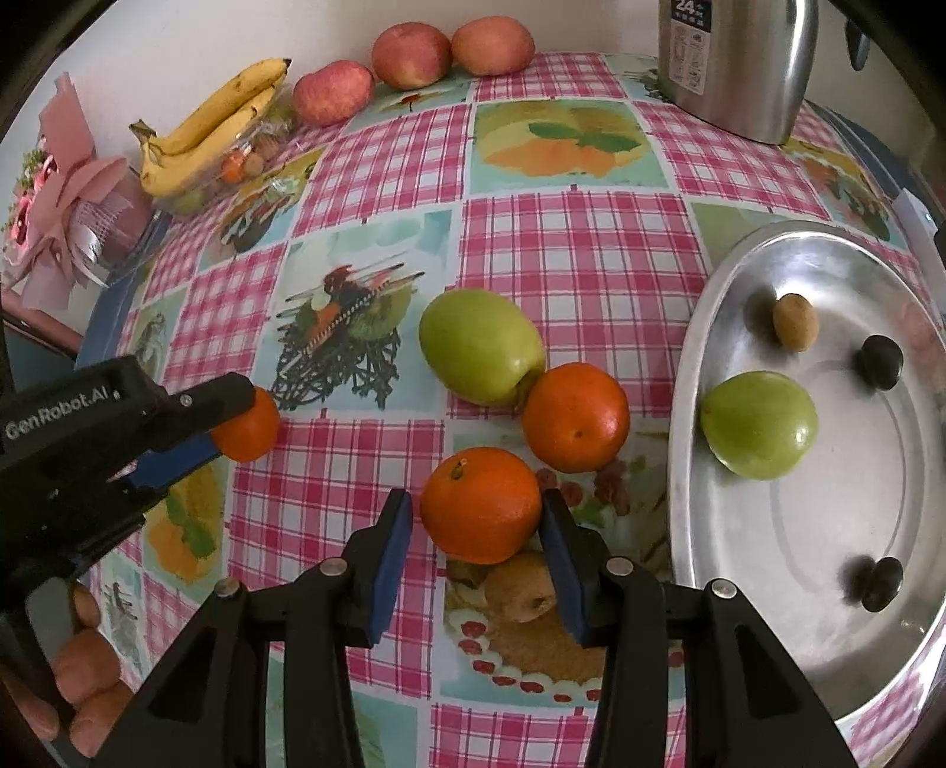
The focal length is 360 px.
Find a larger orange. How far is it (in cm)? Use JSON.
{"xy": [480, 503], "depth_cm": 10.3}
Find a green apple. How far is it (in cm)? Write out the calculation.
Pixel: (480, 346)
Endpoints: (452, 393), (509, 299)
Apparent size = sqrt((509 - 452)^2 + (393 - 299)^2) = 110 px
Actual size: about 3.9 cm
Depth = focal length * actual size / apparent size = 360 * 3.9 / 110 = 12.8 cm
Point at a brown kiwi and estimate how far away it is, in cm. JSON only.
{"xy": [524, 584], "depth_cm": 10.8}
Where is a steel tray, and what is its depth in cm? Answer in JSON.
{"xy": [692, 367], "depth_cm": 10.0}
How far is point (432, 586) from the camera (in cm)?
13.2
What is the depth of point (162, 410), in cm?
8.9
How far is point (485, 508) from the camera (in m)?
0.102
